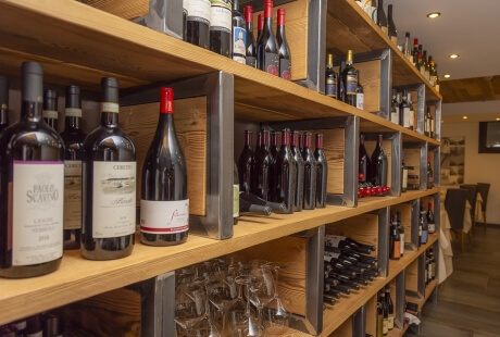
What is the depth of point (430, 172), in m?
3.241
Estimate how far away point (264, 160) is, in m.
1.473
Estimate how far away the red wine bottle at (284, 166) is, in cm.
137.7
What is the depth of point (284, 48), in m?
1.221
